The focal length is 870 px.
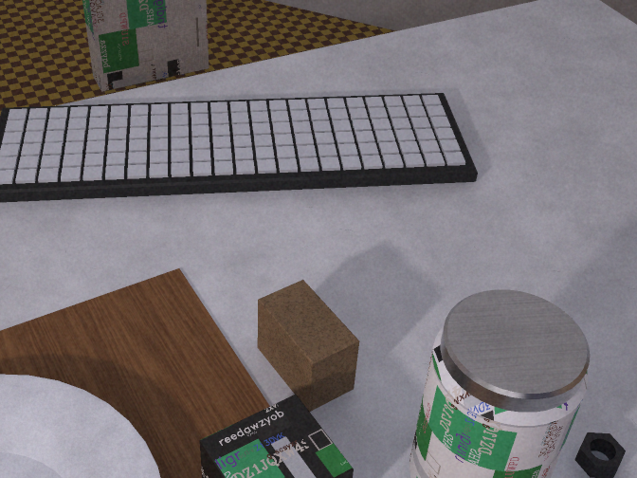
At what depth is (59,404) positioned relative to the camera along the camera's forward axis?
570 millimetres

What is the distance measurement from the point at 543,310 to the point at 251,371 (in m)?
0.22

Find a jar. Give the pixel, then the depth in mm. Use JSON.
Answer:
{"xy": [500, 389], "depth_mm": 453}

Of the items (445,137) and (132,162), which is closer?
(132,162)

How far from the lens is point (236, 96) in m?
0.89

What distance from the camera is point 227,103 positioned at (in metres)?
0.84

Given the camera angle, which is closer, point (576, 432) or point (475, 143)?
point (576, 432)

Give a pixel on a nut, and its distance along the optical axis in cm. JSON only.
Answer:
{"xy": [603, 447], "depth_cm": 58.4}

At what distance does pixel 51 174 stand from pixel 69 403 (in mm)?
254

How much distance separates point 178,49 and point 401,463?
2.15 metres

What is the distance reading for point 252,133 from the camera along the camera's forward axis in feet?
2.67

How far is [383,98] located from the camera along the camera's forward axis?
0.87 meters

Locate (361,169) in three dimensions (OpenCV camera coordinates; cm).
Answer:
(3.8, -6.2, 78.2)

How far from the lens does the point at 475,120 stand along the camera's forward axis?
872 mm

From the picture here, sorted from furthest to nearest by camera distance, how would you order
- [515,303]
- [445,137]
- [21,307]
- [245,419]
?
[445,137] > [21,307] > [245,419] > [515,303]

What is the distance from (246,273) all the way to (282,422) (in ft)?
0.61

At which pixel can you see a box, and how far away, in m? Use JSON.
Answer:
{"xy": [307, 344], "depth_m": 0.575}

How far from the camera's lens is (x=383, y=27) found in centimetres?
288.3

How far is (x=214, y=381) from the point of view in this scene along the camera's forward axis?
0.61m

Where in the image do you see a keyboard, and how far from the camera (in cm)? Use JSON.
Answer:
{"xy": [225, 147], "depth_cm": 79.3}

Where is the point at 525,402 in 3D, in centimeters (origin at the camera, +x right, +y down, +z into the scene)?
(10.6, 8.4, 45.3)
